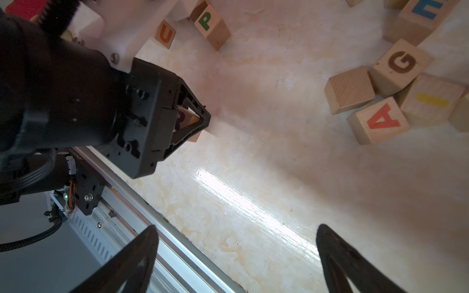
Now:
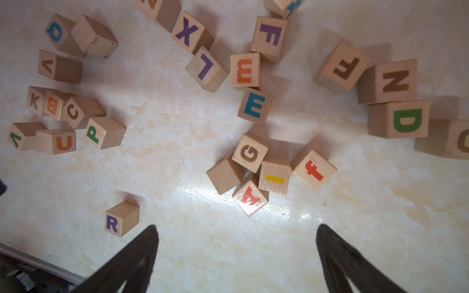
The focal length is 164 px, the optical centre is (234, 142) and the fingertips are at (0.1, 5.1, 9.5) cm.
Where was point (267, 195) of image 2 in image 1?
[411, 120]
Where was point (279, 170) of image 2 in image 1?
[443, 89]
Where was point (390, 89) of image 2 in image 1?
out of view
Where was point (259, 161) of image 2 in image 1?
[414, 73]
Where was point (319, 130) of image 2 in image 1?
out of view
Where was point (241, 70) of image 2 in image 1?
out of view
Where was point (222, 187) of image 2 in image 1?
[346, 98]
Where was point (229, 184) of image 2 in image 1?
[358, 96]
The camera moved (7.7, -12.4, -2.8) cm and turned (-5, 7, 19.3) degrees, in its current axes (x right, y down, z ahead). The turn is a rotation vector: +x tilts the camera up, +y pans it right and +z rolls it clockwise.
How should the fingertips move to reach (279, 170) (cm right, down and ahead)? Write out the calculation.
Match in image 1: (443, 89)
Lens distortion: small
With the camera's turn undone = (443, 89) rotated by (5, -7, -19.3) degrees = (378, 22)
Shift in y = 22 - 170 = -148 px
Pixels from centre = 22 - 142 = -120 px
Depth = (focal length × move down - pixels from centre × move ahead) / shift = (164 × (-12.4) - (-120) × (-2.8)) / (-148) = (-2033.6 - 336) / (-148) = -2369.6 / (-148) = 16.0 cm
Right of the camera ≈ 4.3 cm
Down from the camera ≈ 2.6 cm
Offset = (right, down, depth) - fingertips = (4.3, 2.6, 16.0) - (0.1, 5.1, 9.5) = (4.2, -2.5, 6.5) cm
If I closed now, would that point be between the fingertips? no
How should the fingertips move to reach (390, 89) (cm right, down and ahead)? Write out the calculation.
Match in image 1: out of view, so can't triangulate
Depth by eye ≈ 13.7 cm
Right of the camera ≈ 13.0 cm
Down from the camera ≈ -4.1 cm
Offset = (right, down, depth) - fingertips = (13.0, -4.1, 13.7) - (0.1, 5.1, 9.5) = (12.9, -9.2, 4.2) cm
If I closed now, would that point be between the fingertips? no
